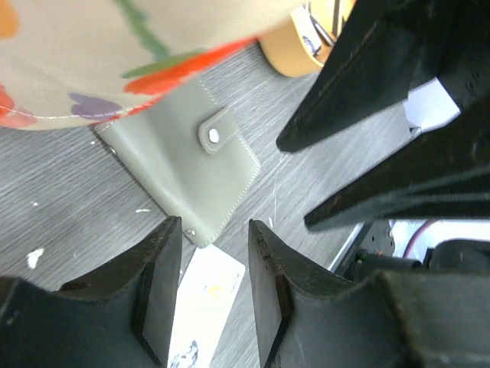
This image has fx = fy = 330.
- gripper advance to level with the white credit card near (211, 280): 2.1 centimetres
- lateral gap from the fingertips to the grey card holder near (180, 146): left: 2.2 centimetres
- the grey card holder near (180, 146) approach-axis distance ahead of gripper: 7.2 centimetres
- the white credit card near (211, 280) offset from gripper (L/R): left: 0.3 centimetres
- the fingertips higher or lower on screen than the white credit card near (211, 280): higher
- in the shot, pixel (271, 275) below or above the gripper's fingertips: below
